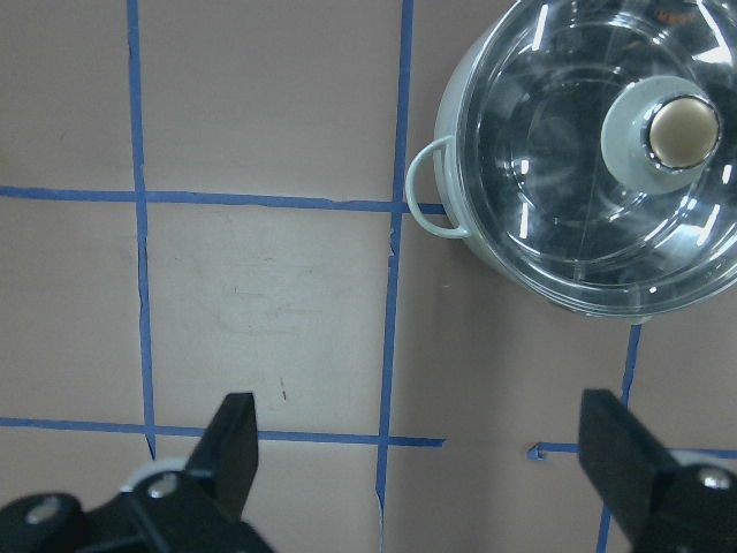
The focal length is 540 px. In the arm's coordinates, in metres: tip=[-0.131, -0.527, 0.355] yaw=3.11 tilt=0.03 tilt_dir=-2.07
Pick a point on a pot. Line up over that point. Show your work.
Pot: at (582, 150)
Spot straight below the gripper: (394, 248)
Offset right in the image: about 0.156 m
Offset up in the image: about 0.085 m
Image right, in the arm's axes = (cos(yaw), sin(yaw)) = (cos(3.11), sin(3.11)) = (-1.000, 0.032)
Image up, in the arm's axes = (-sin(yaw), cos(yaw)) = (-0.032, -1.000)
Move = offset right * image right + offset up * image up = 0.156 * (-1.000, 0.032) + 0.085 * (-0.032, -1.000) = (-0.159, -0.080) m
Target = tip + move = (-0.131, -0.527) + (-0.159, -0.080) = (-0.290, -0.607) m
Distance to move = sqrt((-0.159)^2 + (-0.080)^2) = 0.178 m
Lined up to begin with (within 0.02 m)? 0.178 >= 0.02, so no
